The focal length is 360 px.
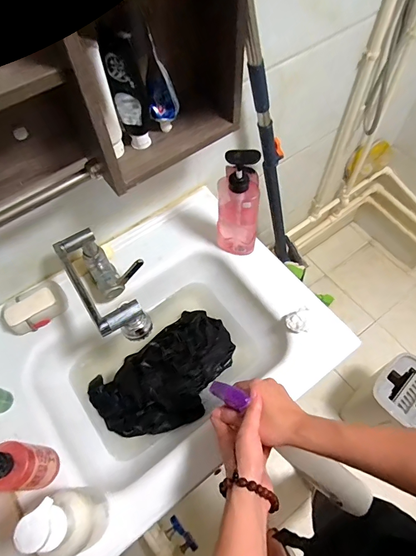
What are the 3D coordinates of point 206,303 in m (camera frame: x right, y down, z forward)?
(-0.004, 0.058, 0.814)

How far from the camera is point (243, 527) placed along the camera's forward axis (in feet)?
1.321

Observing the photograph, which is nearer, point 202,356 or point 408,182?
point 202,356

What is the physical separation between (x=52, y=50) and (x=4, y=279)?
44.3cm

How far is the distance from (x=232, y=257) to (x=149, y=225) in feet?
0.658

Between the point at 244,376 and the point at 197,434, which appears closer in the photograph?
the point at 197,434

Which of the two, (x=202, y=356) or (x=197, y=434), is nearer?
(x=197, y=434)

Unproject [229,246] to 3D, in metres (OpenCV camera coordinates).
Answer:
(0.046, -0.065, 0.757)

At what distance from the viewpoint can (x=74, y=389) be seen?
2.407 ft

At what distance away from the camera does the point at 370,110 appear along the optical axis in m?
1.062

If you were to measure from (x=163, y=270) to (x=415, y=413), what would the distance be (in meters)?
0.901

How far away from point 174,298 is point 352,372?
1024mm

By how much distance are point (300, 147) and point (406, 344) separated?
98.8cm

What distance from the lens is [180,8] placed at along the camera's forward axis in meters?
0.517

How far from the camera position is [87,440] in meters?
0.663

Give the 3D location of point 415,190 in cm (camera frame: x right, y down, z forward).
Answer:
(91.9, -38.5, 161.5)

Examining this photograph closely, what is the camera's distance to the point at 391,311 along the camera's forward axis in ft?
5.287

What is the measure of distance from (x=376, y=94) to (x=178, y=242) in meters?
0.719

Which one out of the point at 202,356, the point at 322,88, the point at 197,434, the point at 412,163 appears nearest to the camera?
the point at 197,434

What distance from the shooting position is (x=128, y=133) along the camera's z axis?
1.781 ft

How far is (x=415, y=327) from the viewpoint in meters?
1.582

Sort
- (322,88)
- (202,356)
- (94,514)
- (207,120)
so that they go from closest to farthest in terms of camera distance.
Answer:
(94,514), (207,120), (202,356), (322,88)

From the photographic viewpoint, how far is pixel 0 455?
1.540ft
